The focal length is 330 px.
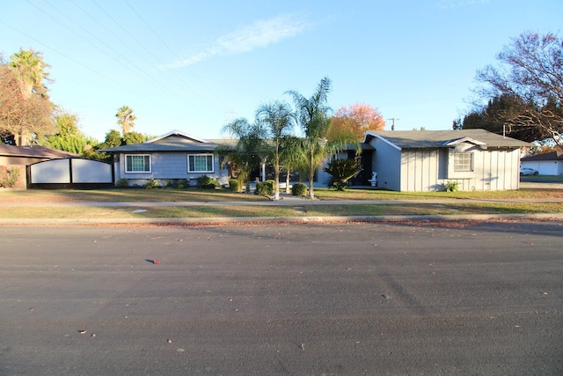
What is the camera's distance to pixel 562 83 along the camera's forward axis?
19.1 meters

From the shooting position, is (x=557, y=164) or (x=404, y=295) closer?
(x=404, y=295)

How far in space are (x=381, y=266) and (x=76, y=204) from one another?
45.1 ft

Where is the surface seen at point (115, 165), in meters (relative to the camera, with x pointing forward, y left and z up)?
(24.05, 11.91, 1.64)

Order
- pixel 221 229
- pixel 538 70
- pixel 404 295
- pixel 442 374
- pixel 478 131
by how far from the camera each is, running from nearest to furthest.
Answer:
pixel 442 374 < pixel 404 295 < pixel 221 229 < pixel 538 70 < pixel 478 131

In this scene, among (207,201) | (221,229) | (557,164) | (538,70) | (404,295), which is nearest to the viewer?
(404,295)

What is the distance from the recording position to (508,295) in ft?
14.5

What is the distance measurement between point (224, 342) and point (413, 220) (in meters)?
9.26

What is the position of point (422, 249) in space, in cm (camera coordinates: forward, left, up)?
(694, -293, -128)

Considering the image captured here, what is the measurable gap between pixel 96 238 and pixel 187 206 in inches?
211

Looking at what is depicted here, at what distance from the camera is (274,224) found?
10.5m

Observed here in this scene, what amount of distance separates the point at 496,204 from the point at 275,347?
1384 centimetres

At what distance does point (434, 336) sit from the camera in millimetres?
3377

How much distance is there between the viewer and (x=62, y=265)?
236 inches

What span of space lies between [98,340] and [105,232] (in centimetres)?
668

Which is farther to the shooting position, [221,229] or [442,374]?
[221,229]

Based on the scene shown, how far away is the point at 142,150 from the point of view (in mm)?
23266

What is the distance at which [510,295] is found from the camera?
4.43 m

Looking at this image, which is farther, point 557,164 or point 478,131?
point 557,164

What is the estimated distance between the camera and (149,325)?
3.67 meters

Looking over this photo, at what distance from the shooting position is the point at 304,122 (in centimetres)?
1565

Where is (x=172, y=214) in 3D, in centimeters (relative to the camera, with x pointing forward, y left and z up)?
(1189, 386, -94)

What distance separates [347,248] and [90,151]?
3745 centimetres
